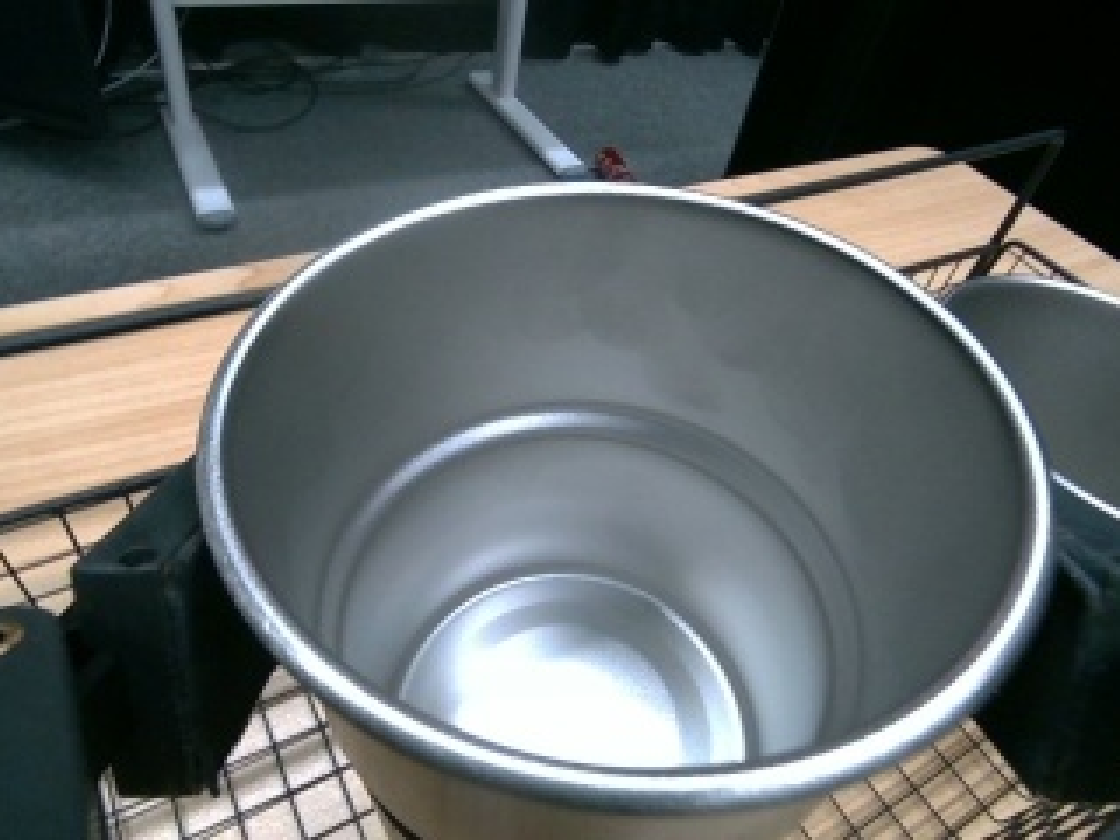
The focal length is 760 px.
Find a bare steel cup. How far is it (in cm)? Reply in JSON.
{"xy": [610, 526], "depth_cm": 12.3}
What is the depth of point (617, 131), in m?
1.830
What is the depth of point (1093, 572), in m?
0.065
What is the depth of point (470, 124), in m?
1.774
